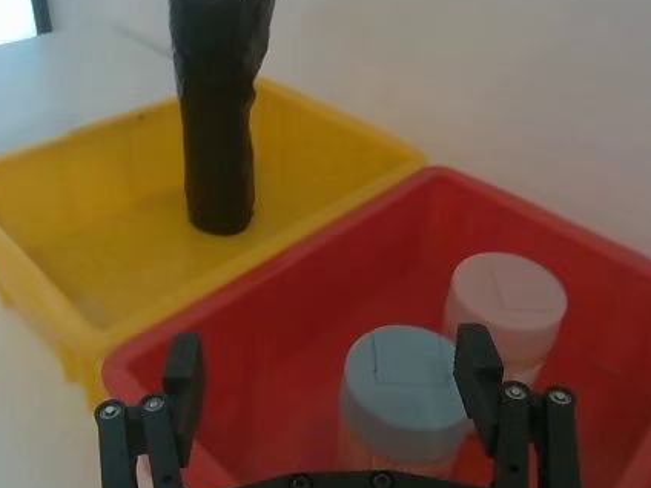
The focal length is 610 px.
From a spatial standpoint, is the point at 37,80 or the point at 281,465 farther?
the point at 37,80

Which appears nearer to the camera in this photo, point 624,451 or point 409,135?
point 624,451

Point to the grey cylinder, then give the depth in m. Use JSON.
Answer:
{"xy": [401, 392], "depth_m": 0.229}

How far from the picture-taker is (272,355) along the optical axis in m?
0.34

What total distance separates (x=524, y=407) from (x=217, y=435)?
20.1cm

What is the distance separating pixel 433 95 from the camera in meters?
0.45

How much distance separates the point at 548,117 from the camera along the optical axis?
1.291 feet

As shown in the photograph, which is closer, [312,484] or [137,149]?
[312,484]

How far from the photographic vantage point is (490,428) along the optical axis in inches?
5.81

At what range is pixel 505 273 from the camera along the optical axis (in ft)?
0.95

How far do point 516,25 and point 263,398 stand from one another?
27.8cm

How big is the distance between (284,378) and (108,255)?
15.9 centimetres

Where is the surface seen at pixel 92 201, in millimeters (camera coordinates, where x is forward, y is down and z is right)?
(430, -31, -169)

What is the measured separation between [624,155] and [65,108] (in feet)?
1.62

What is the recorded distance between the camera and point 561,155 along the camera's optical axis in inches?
15.73

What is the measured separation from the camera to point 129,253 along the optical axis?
41.3 centimetres

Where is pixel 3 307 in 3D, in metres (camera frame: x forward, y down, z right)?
(0.367, 0.039, -0.199)

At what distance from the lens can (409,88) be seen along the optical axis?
18.10 inches
